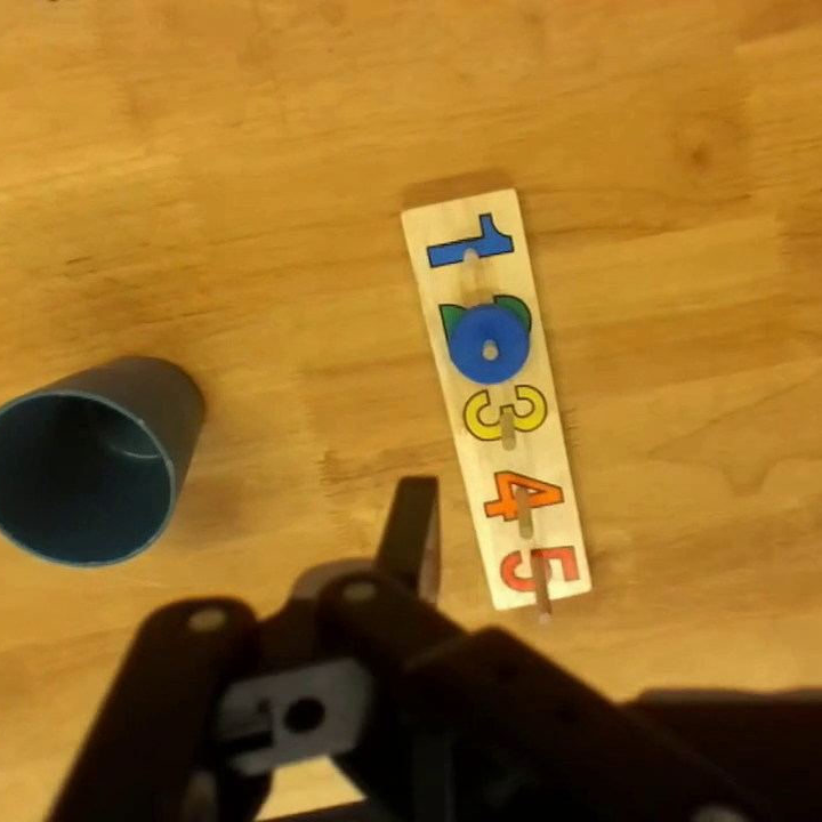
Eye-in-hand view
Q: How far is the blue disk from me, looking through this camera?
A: Roughly 15 inches
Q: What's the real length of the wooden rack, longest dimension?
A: Roughly 8 inches
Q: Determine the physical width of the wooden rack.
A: Roughly 2 inches
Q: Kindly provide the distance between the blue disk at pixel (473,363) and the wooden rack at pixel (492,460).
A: Roughly 2 inches
